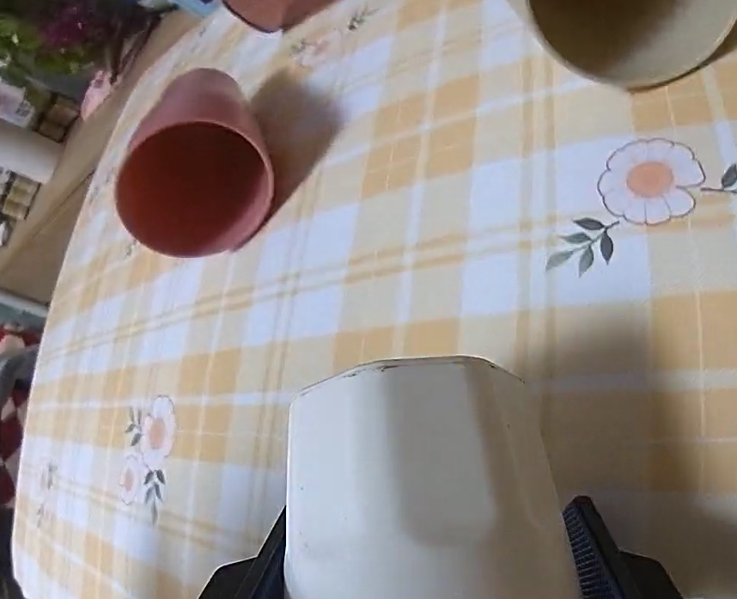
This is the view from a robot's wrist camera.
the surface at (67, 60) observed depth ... 84 cm
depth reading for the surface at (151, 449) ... 25 cm
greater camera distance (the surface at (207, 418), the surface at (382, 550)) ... the surface at (207, 418)
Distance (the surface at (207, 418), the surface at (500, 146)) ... 16 cm
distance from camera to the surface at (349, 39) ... 27 cm
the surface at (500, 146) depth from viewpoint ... 17 cm
